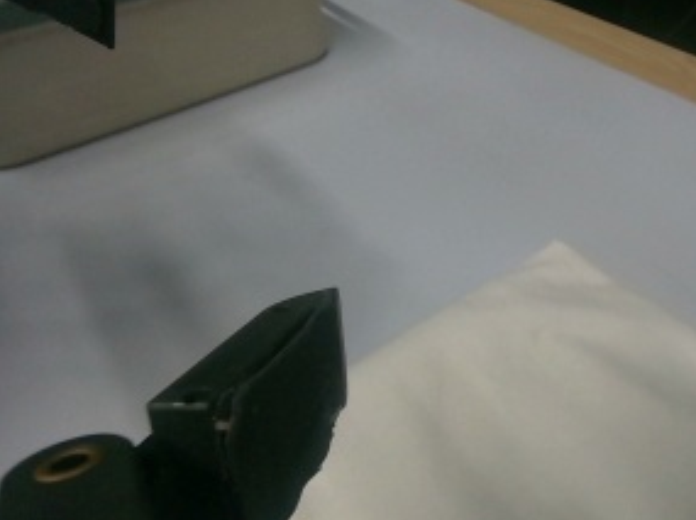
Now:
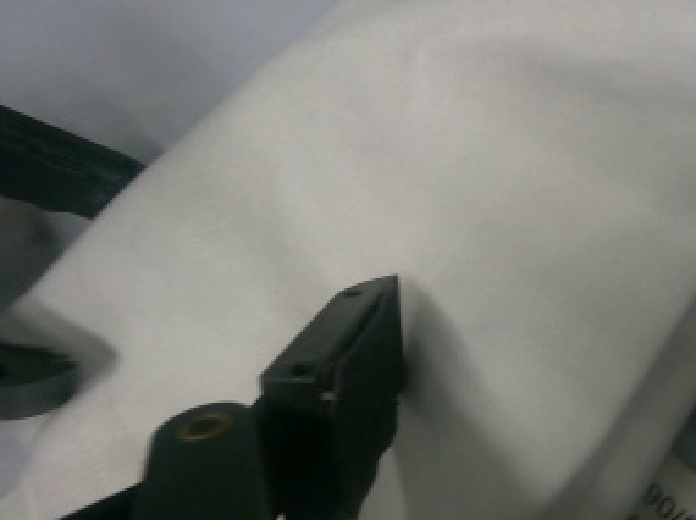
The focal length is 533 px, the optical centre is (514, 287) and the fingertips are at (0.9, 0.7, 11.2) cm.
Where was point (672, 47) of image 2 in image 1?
[688, 374]
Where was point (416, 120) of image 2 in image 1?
[538, 374]
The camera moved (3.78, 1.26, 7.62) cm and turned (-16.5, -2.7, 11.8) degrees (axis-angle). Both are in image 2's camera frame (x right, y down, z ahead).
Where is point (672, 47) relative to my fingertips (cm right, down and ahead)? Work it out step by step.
Match in image 1: (688, 374)
Lens distortion: small
With the camera's turn undone = (688, 374) rotated by (16.5, 2.7, -11.8) degrees = (716, 180)
Disparity in y = 180 - 47 = 133 px
Pixels from centre = 180 - 287 = -107 px
Depth = (focal length * move down - pixels from centre * move ahead) / disparity = (533 * 1.26 - (-107) * 7.62) / 133 = (671.58 - (-815.34)) / 133 = 1486.92 / 133 = 11.2 cm
Right of the camera = (x - centre x) * depth / focal length = (672 - 514) * 11.2 / 533 = 3.3 cm
Down from the camera = (y - centre y) * depth / focal length = (47 - 287) * 11.2 / 533 = -5.0 cm
From the fingertips = (right, down, depth) - fingertips = (3.3, -5.0, 11.2) - (0.9, 0.7, 11.2) = (2.4, -5.7, 0.0) cm
Would closing now pinch that exact spot? no
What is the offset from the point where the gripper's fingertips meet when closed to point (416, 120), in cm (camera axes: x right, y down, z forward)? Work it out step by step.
Match in image 1: (538, 374)
Lens distortion: small
With the camera's turn undone = (538, 374) rotated by (16.5, 2.7, -11.8) degrees = (565, 211)
Disparity in x = 565 - 416 = 149 px
Pixels from centre = 565 - 514 = 51 px
Depth = (focal length * move right - pixels from centre * move ahead) / disparity = (533 * 3.78 - 51 * 7.62) / 149 = (2014.74 - 388.62) / 149 = 1626.12 / 149 = 10.9 cm
Right of the camera = (x - centre x) * depth / focal length = (416 - 514) * 10.9 / 533 = -2.0 cm
Down from the camera = (y - centre y) * depth / focal length = (120 - 287) * 10.9 / 533 = -3.4 cm
From the fingertips = (right, down, depth) - fingertips = (-2.0, -3.4, 10.9) - (0.9, 0.7, 11.2) = (-2.9, -4.1, -0.3) cm
Would closing now pinch that exact spot? no
